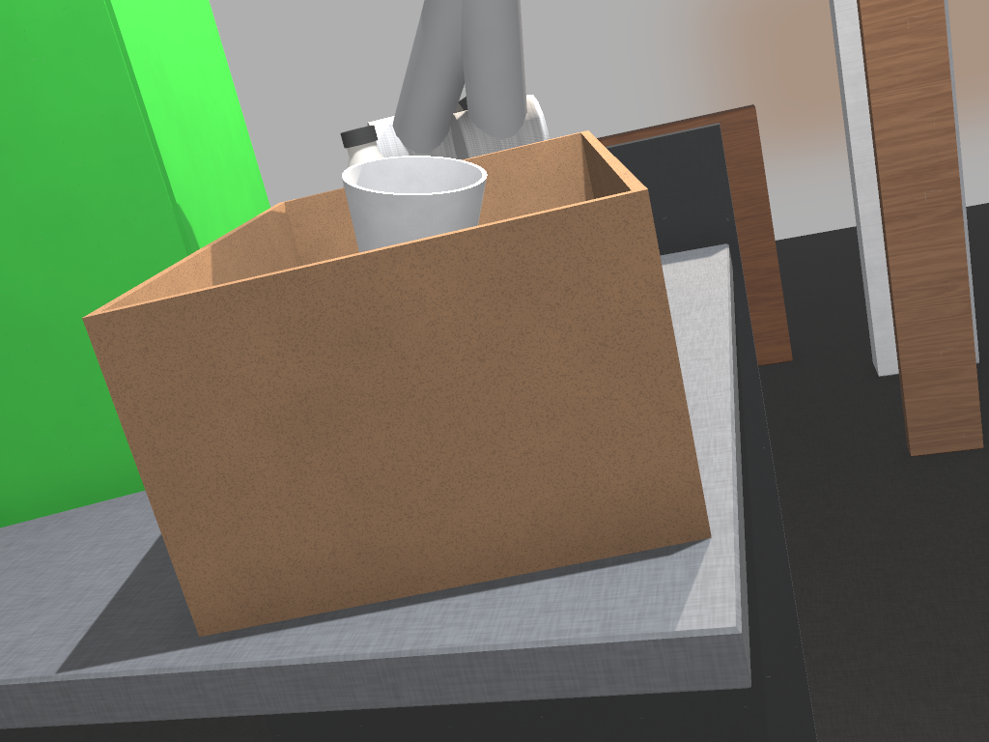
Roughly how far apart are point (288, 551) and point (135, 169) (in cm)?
32.5

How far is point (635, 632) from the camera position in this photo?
0.408 meters

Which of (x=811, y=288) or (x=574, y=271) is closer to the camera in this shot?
(x=574, y=271)

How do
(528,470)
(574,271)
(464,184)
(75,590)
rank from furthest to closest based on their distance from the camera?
(464,184) > (75,590) > (528,470) > (574,271)

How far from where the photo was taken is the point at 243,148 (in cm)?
104.5

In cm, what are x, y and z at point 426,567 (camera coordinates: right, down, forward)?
(-3.3, 9.6, 47.6)

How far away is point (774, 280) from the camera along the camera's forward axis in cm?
314.0

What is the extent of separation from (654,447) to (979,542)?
1.813 m

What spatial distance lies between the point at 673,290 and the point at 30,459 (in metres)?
0.567

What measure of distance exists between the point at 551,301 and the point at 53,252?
0.408m

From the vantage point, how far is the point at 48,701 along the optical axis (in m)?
0.492

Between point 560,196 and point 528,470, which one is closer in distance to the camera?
point 528,470

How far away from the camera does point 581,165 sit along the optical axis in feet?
2.569

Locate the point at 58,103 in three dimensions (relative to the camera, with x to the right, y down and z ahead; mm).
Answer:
(-289, -177, 645)

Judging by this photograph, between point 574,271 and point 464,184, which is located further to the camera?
point 464,184

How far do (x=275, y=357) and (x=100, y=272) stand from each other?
0.973 feet

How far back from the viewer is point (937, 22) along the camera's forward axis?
2.069 meters

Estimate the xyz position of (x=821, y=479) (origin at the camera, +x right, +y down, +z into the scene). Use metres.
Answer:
(0.805, 0.267, 2.397)

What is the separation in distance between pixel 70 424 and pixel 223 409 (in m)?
0.309

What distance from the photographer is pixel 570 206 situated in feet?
1.389

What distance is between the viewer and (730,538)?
46.3 cm

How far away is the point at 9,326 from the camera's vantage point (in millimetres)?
681

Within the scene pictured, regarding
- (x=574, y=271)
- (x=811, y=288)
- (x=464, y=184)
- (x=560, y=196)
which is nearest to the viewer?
(x=574, y=271)
